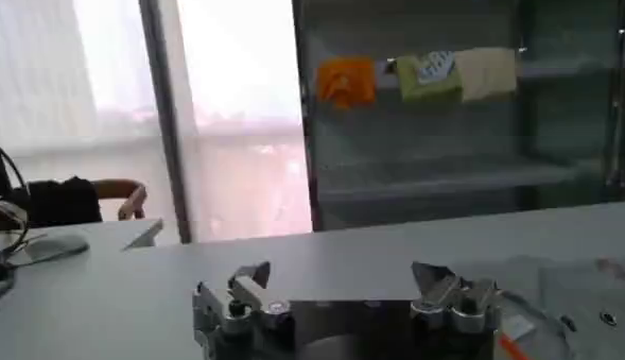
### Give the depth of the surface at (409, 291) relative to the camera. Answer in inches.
It's 16.8 inches away.

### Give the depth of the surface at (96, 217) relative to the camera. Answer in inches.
It's 62.9 inches away.

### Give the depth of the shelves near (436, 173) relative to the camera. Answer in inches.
It's 51.0 inches away.

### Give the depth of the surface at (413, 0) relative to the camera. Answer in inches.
It's 55.6 inches away.

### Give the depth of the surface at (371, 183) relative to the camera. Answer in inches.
It's 49.1 inches away.

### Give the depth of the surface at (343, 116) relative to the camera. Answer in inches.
It's 59.3 inches away.

